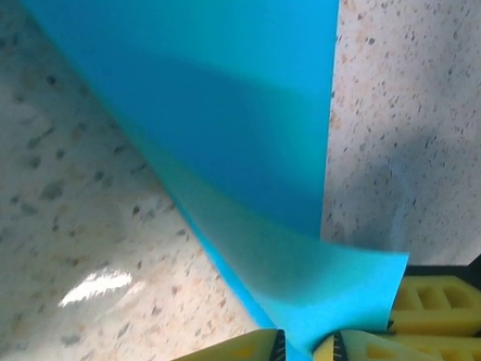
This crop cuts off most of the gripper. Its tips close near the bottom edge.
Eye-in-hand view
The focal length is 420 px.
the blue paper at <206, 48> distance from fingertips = 7 centimeters
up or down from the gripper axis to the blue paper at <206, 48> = up
